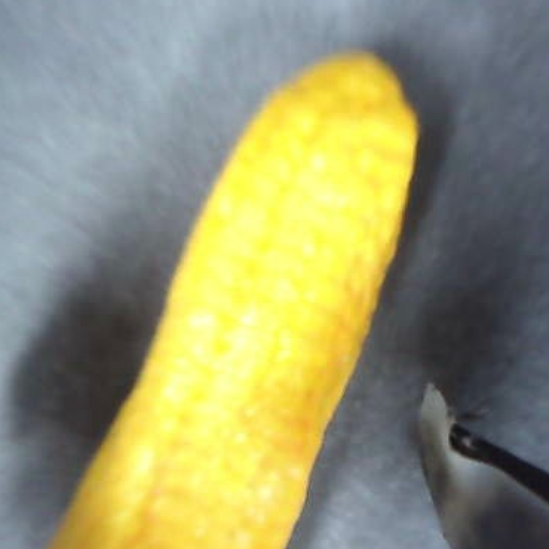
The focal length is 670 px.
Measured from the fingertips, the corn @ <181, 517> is 1.1 inches away.
